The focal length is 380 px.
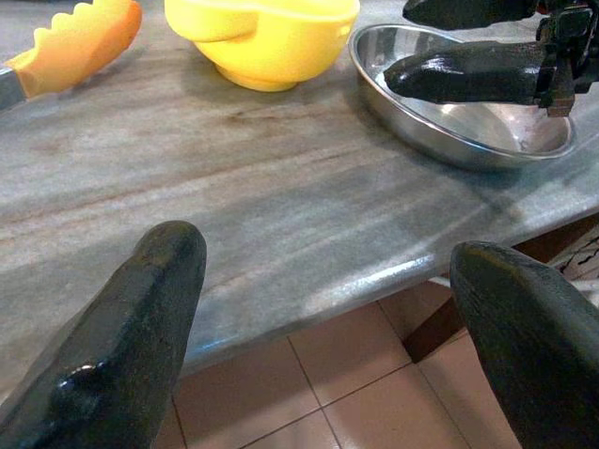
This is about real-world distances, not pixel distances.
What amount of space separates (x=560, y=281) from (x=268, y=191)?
12.9cm

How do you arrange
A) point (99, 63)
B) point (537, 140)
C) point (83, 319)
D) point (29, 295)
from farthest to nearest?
point (537, 140) → point (99, 63) → point (29, 295) → point (83, 319)

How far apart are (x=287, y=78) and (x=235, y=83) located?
33mm

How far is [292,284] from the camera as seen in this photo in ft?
0.500

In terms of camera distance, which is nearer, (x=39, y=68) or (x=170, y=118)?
(x=39, y=68)

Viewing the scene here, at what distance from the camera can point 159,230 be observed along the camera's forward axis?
0.091m

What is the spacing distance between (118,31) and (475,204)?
0.691 feet

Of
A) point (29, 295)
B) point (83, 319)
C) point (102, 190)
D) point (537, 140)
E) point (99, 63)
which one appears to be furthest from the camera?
point (537, 140)

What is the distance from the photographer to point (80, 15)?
0.588 ft

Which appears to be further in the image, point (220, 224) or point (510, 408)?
point (220, 224)

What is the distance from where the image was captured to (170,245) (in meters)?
0.083

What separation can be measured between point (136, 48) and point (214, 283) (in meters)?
0.167

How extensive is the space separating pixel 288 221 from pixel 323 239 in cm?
1.8

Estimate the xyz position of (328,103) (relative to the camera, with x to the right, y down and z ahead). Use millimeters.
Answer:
(18, -75, 240)

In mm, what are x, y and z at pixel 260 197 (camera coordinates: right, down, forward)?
(-18, -12, 177)

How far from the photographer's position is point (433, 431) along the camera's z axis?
32.18 inches

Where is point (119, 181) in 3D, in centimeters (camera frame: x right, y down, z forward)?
(-7.6, -1.8, 16.4)

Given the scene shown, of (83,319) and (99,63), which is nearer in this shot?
(83,319)

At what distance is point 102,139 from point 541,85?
19.8 centimetres

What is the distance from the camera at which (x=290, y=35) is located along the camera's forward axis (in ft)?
0.630

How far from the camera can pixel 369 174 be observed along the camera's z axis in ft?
0.675

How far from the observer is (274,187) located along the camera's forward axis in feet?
0.602

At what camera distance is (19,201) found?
0.147 m
